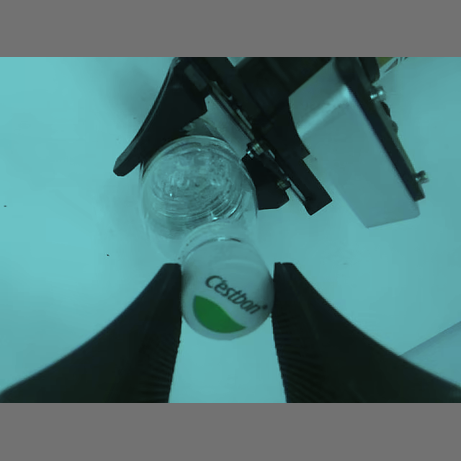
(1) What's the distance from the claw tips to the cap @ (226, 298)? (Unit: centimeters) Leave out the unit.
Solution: 0.3
